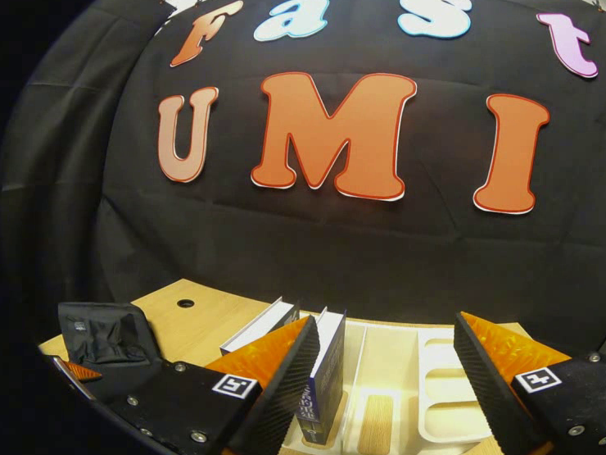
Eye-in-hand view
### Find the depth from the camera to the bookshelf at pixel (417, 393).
That's 9.1 inches.

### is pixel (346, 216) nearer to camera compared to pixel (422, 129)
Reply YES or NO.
NO

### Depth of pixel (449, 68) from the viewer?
That's 15.5 inches.

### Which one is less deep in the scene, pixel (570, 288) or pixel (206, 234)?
Pixel (570, 288) is closer.

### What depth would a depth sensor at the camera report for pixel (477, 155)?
16.7 inches.

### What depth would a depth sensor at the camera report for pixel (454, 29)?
That's 14.0 inches.

